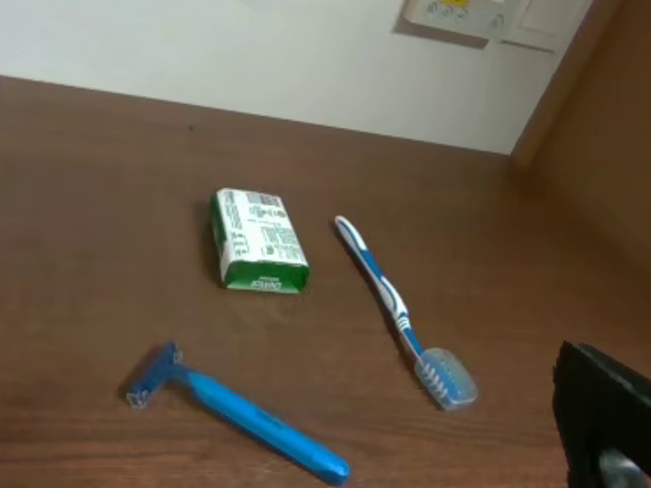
Question: Give me the fingertip distance to the blue handle at (260, 429). Use inches.
Answer: 8.2 in

